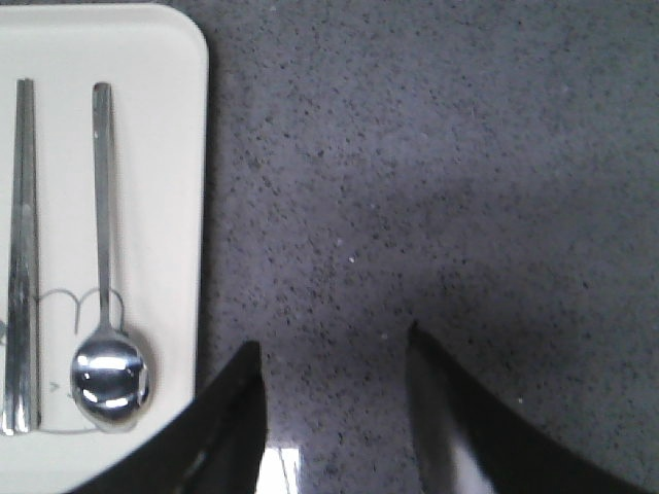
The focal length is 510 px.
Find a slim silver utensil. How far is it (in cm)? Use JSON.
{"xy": [22, 360], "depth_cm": 25.1}
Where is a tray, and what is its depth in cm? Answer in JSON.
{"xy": [145, 48], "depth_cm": 29.0}
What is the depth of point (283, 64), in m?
0.293
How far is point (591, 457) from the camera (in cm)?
24.5
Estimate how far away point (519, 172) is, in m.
0.279
